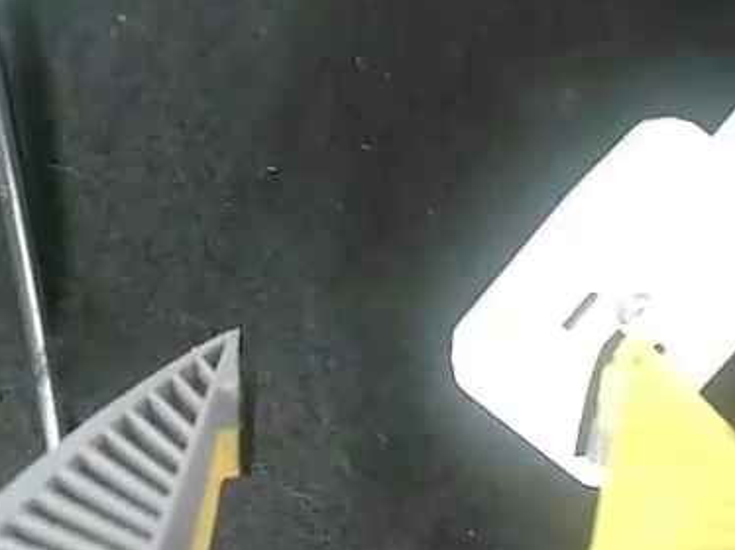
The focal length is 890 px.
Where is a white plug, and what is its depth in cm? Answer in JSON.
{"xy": [678, 244], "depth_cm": 12.5}
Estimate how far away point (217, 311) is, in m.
0.149
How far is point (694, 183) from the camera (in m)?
0.125
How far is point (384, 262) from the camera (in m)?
0.145
